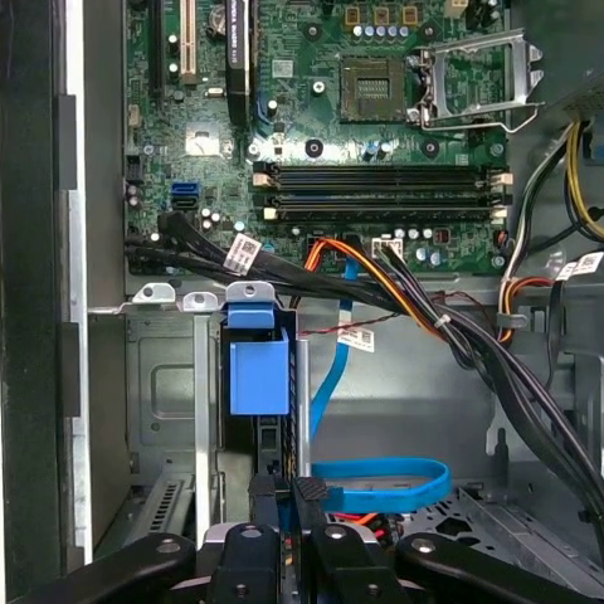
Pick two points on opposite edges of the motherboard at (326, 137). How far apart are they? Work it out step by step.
Physical size ≈ 24.6 cm
Opposite edges: (126, 137), (505, 137)
Size in the image = 505 - 126 = 379 px
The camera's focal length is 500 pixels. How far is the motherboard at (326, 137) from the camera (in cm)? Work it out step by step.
Distance = focal length * physical size / size in the image = 500 * 24.6 / 379 = 32.5 cm
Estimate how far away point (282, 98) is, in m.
0.322
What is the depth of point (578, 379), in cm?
32.3
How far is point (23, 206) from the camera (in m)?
0.162
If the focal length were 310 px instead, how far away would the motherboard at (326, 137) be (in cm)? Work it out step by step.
Distance = focal length * physical size / size in the image = 310 * 24.6 / 379 = 20.1 cm
